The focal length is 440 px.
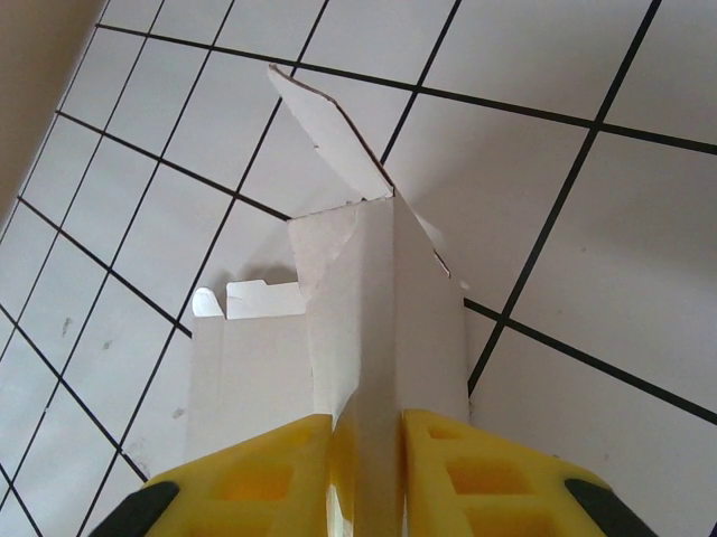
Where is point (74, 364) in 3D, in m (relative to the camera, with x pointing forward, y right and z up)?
(0.361, -0.233, -0.075)

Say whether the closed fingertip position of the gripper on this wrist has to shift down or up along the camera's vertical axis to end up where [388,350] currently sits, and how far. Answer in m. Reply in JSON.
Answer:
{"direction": "up", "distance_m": 0.019}

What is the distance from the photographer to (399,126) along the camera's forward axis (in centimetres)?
25.6

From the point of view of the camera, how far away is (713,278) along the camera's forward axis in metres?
0.172

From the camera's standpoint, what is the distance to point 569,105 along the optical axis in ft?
0.694

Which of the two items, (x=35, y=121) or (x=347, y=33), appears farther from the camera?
(x=35, y=121)

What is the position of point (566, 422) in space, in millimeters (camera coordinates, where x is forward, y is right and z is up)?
(186, 88, -63)

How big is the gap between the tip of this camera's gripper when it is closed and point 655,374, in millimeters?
142

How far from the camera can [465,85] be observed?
24.1 cm

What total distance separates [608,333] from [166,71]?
392 millimetres

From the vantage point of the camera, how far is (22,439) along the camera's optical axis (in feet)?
1.226

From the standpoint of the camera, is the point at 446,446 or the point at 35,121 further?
the point at 35,121

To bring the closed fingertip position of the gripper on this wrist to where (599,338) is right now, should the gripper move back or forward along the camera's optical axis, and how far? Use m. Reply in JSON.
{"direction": "forward", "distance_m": 0.093}

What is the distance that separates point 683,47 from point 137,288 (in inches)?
14.36

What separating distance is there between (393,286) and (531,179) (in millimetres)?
151

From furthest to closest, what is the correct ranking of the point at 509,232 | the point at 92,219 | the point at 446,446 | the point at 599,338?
the point at 92,219 → the point at 509,232 → the point at 599,338 → the point at 446,446

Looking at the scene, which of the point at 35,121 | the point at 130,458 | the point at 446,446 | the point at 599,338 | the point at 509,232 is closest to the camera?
the point at 446,446

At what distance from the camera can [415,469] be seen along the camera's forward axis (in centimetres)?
6.9

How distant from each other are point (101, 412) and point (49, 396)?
7.4 cm

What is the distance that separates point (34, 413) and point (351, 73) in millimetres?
380

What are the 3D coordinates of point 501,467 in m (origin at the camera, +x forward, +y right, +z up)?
(0.069, 0.023, -0.031)

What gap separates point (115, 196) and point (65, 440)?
0.203 meters

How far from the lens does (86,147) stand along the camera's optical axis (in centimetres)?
42.1

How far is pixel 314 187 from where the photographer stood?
0.908 ft

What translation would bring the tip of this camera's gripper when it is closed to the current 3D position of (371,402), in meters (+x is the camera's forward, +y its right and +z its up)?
(-0.006, 0.001, 0.009)

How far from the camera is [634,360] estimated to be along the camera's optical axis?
7.04 inches

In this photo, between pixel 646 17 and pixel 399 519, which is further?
pixel 646 17
